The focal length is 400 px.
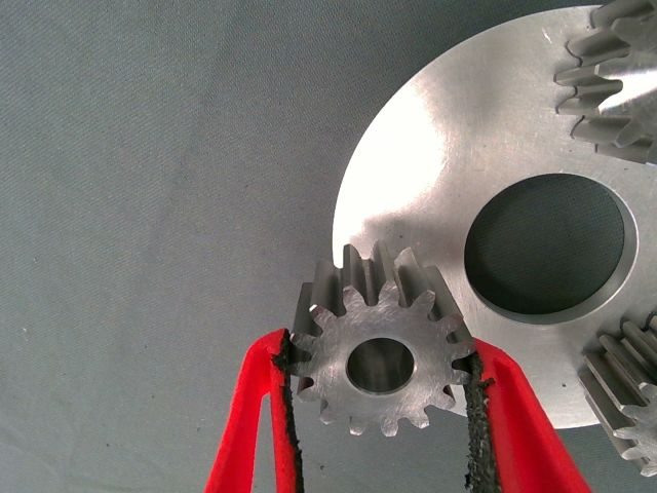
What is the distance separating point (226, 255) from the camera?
0.149 metres

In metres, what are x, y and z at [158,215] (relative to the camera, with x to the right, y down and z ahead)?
(-0.066, -0.013, 0.148)

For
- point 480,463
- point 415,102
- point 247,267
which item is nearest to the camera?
point 480,463

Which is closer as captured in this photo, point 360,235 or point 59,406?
point 360,235

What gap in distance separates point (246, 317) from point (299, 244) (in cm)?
3.8

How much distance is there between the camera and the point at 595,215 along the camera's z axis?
0.123 meters

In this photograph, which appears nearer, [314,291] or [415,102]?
[314,291]

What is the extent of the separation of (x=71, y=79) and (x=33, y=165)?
3.8 cm

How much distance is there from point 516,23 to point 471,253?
0.221 feet

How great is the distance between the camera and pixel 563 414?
5.49 inches

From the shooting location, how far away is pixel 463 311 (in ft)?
0.440

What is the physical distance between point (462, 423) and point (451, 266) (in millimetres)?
71

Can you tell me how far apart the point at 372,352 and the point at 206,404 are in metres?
0.110

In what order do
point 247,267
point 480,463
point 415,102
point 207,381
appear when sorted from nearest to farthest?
1. point 480,463
2. point 415,102
3. point 247,267
4. point 207,381

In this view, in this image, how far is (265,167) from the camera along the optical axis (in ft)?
0.446

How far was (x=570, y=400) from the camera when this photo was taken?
137 millimetres

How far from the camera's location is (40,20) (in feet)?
0.431

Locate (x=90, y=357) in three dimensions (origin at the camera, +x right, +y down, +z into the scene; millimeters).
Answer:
(-109, 48, 176)

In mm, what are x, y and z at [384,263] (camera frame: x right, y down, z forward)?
(11, 3, 91)

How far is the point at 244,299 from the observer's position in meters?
0.154

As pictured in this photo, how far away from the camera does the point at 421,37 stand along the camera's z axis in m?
0.116

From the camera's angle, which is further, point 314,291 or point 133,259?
point 133,259

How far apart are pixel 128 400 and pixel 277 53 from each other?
16.0cm
